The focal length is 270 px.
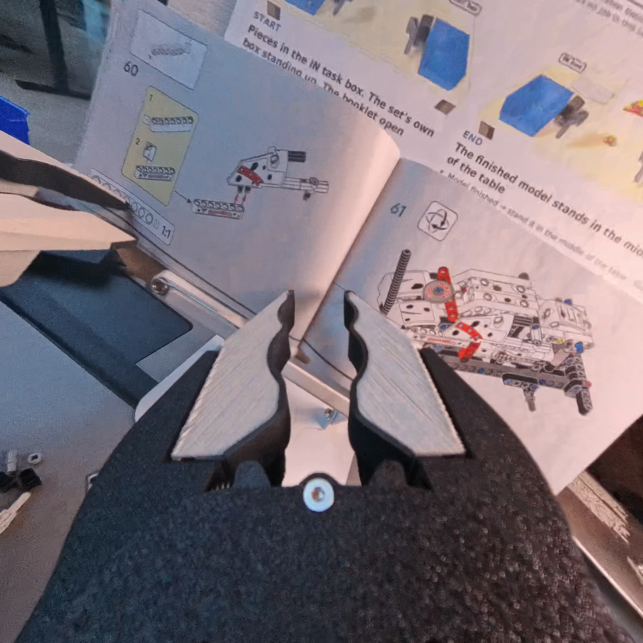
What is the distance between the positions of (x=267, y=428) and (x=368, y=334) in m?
0.052

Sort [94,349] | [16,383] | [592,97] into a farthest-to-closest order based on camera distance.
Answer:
[94,349] → [16,383] → [592,97]

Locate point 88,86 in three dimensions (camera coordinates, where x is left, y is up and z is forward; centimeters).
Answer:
(223.1, 225.1, 258.8)

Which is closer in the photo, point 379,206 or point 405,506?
point 405,506

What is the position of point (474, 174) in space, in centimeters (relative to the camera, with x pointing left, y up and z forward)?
(-8.3, 8.0, 14.6)

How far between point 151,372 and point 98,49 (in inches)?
222.12

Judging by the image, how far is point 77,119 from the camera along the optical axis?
6.746ft

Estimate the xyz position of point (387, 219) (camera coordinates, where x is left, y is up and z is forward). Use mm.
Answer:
(-39, 60, 158)

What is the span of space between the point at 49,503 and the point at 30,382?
0.112 meters

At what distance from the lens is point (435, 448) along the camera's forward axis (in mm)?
64

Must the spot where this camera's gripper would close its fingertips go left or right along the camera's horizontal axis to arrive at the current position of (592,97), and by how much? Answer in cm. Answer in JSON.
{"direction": "right", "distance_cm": 13.4}

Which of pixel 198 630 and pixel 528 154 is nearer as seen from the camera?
pixel 198 630

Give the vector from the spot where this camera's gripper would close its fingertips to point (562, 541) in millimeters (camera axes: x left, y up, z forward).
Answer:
(-44, -55, -103)

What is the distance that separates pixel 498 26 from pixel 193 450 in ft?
0.741

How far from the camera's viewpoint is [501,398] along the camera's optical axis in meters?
0.159

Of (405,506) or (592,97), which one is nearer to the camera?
(405,506)

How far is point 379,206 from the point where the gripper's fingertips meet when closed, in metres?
0.063

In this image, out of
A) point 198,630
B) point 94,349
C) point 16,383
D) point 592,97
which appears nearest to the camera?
point 198,630

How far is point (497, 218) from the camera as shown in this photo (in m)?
0.146

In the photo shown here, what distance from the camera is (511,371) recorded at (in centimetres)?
15.6

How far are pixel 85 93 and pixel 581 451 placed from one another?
3788 millimetres

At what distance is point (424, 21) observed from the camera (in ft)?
0.458

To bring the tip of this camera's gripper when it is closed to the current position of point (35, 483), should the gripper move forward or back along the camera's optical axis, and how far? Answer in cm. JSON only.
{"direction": "forward", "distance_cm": 4.4}

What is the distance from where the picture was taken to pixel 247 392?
7.8 cm

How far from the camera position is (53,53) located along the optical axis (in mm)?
2102

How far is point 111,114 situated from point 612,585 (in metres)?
0.448

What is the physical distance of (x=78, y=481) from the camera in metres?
0.214
